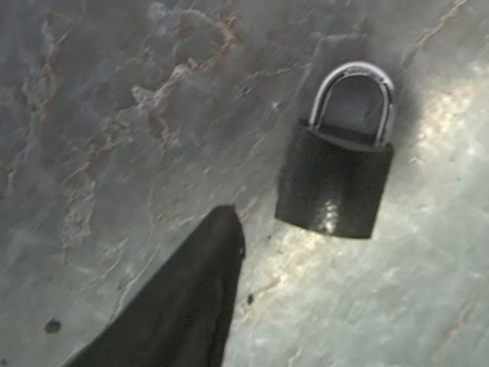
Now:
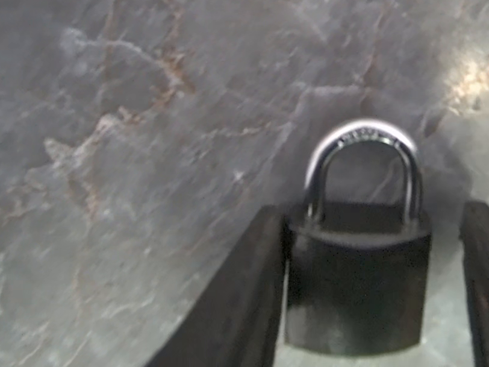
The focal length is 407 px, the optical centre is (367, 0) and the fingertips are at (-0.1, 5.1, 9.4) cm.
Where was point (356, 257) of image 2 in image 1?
[342, 155]
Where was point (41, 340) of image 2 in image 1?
[120, 254]
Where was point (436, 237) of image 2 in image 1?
[399, 153]
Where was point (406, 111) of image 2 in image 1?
[390, 49]
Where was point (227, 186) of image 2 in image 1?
[266, 114]
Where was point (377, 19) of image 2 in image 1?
out of view
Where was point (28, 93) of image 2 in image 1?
[121, 52]
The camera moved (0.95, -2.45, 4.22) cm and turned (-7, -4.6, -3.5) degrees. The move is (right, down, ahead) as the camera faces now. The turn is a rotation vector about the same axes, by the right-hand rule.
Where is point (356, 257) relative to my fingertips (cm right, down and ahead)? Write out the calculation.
Same point in image 1: (342, 155)
Lens distortion: small
Corrected for the turn = (342, 155) rotated by (7, 4.6, 3.5) degrees = (367, 99)
Disparity in y = 99 - 257 = -158 px
Pixels from centre = 99 - 0 = 99 px
Depth = (focal length * move down - pixels from centre * move ahead) / disparity = (407 * (-2.45) - 99 * 4.22) / (-158) = (-997.15 - 417.78) / (-158) = -1414.93 / (-158) = 9.0 cm
Right of the camera: about -0.2 cm
Down from the camera: about 5.3 cm
Offset = (right, down, depth) - fingertips = (-0.2, 5.3, 9.0) - (-0.1, 5.1, 9.4) = (-0.1, 0.2, -0.4) cm
If I closed now, would that point be between the fingertips? yes
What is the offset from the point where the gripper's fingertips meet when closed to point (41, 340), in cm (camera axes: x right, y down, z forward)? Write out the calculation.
Same point in image 1: (120, 254)
Lens distortion: small
Corrected for the turn = (120, 254) rotated by (7, 4.6, 3.5) degrees = (164, 168)
Disparity in y = 168 - 340 = -172 px
Pixels from centre = 168 - 0 = 168 px
Depth = (focal length * move down - pixels from centre * move ahead) / disparity = (407 * (-2.45) - 168 * 4.22) / (-172) = (-997.15 - 708.96) / (-172) = -1706.11 / (-172) = 9.9 cm
Right of the camera: about -8.0 cm
Down from the camera: about 7.8 cm
Offset = (right, down, depth) - fingertips = (-8.0, 7.8, 9.9) - (-0.1, 5.1, 9.4) = (-7.9, 2.7, 0.5) cm
If I closed now, would that point be between the fingertips? no
